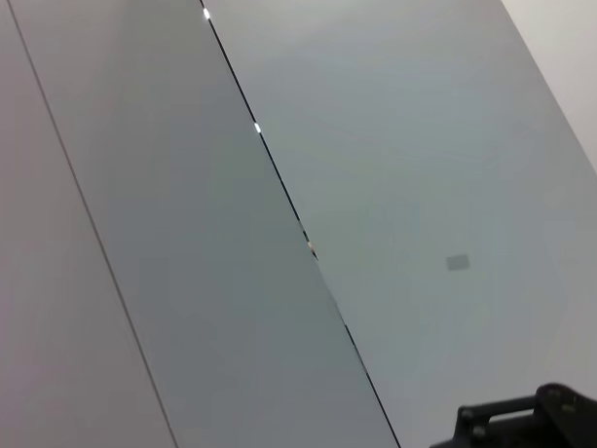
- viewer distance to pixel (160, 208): 678 mm.
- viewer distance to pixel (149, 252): 641 mm.
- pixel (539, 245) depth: 839 mm.
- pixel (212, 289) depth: 698 mm.
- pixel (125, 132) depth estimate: 674 mm.
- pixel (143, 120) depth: 702 mm.
